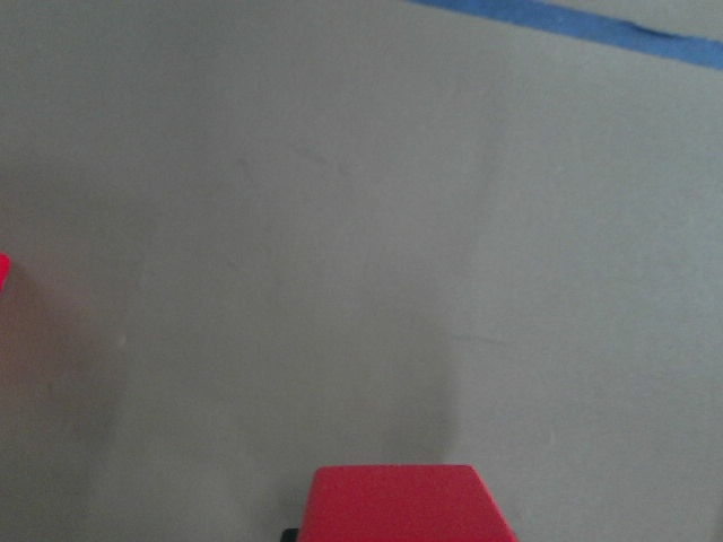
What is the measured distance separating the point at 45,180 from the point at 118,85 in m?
0.04

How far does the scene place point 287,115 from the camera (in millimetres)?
180

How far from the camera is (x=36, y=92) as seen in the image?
0.579 ft

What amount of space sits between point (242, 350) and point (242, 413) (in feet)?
0.07

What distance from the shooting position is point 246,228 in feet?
0.58

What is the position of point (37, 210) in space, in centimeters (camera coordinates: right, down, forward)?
(-10.9, -2.1, 17.6)

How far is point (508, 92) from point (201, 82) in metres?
0.11

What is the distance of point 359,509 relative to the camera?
132 millimetres

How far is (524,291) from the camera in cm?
18.1

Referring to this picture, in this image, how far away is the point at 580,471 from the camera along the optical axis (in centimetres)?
18.0

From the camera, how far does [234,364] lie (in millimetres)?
177

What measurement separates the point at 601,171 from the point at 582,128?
1.6 cm

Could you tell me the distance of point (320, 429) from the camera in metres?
0.18

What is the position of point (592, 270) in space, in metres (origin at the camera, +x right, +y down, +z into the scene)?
(0.080, -0.001, 0.183)

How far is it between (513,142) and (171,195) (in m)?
0.12

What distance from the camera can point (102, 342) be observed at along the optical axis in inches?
6.89

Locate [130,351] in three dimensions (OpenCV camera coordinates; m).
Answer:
(-0.077, 0.026, 0.175)

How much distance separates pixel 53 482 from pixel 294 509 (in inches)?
3.16
